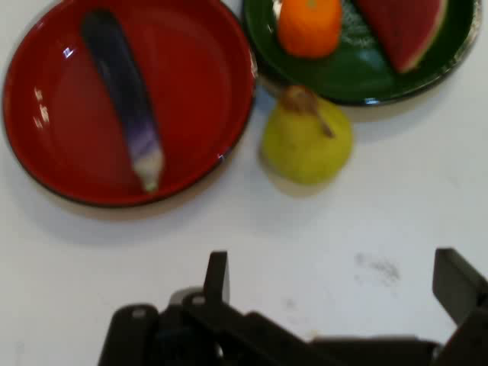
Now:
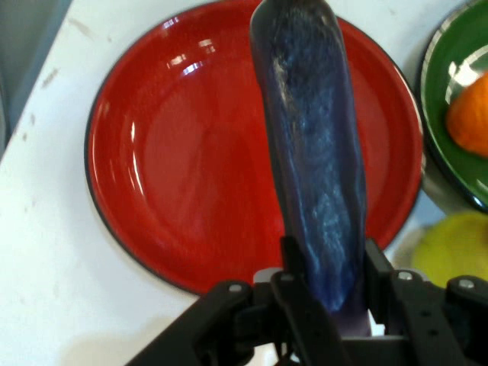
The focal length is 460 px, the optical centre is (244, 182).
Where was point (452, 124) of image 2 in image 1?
[279, 37]
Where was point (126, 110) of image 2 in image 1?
[32, 87]
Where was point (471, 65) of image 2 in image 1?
out of view
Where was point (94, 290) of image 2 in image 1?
[35, 224]
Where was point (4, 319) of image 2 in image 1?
out of view
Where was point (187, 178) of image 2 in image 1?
[91, 127]
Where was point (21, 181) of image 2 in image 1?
out of view
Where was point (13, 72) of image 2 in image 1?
out of view
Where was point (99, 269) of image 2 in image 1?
[36, 209]
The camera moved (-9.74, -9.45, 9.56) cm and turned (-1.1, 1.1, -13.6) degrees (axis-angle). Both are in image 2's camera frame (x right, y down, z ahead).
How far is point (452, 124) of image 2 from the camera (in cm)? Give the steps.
Same point in image 1: (279, 37)
Lens distortion: small
Corrected for the turn = (279, 37) rotated by (1.1, -1.1, 13.6) degrees = (305, 39)
Parallax in x = 305 − 452 = -147 px
Pixels from centre = 305 − 244 = 61 px
Depth = (focal length × move right − pixels from centre × move ahead) / parallax = (460 × (-9.74) − 61 × 9.56) / (-147) = (-4480.4 − 583.16) / (-147) = -5063.56 / (-147) = 34.4 cm
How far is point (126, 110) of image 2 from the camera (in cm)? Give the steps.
Same point in image 1: (32, 87)
Lens distortion: small
Corrected for the turn = (32, 87) rotated by (1.1, -1.1, 13.6) degrees = (50, 28)
Parallax in y = 28 − 110 = -82 px
Pixels from centre = 28 − 182 = -154 px
Depth = (focal length × move down − pixels from centre × move ahead) / parallax = (460 × (-9.45) − (-154) × 9.56) / (-82) = (-4347 − (-1472.24)) / (-82) = -2874.76 / (-82) = 35.1 cm
